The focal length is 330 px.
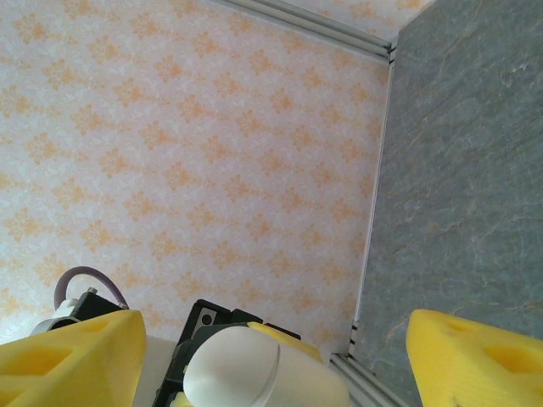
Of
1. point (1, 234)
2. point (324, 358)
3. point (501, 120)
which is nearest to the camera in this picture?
point (501, 120)

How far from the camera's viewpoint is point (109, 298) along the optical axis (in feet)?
2.05

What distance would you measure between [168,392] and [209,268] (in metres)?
0.53

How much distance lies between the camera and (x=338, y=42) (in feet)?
2.55

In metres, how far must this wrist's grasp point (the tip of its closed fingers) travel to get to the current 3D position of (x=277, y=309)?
0.66

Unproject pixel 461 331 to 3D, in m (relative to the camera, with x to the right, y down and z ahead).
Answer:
(0.043, 0.030, 0.076)

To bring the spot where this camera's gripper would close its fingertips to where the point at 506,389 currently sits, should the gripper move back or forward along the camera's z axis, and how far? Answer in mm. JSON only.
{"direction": "back", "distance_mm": 38}

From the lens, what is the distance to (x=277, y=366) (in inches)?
3.57

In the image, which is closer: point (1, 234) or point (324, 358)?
point (1, 234)

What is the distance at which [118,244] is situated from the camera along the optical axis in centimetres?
63.4

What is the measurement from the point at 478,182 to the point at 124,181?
605mm

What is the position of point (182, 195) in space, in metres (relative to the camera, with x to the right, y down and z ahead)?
(-0.187, -0.011, 0.672)

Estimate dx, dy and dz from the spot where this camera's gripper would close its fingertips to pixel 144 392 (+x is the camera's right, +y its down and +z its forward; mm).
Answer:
(-65, 60, 70)

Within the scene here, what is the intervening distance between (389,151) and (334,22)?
1.085ft

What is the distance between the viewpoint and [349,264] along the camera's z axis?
771 millimetres

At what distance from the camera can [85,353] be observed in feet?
0.22

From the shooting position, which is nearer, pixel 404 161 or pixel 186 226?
pixel 404 161

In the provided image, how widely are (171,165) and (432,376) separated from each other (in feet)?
2.13

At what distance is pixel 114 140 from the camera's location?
64.0cm

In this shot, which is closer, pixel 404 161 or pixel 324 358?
pixel 404 161

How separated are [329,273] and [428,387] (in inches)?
27.15

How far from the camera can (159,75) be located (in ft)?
2.20

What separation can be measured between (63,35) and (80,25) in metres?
0.04

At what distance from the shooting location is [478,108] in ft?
1.58

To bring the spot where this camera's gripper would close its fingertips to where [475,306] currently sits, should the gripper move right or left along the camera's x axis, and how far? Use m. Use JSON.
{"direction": "right", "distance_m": 0.260}

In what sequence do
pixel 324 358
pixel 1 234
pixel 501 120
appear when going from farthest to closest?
pixel 324 358 > pixel 1 234 > pixel 501 120

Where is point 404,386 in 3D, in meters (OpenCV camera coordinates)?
(0.204, 0.293, 0.519)
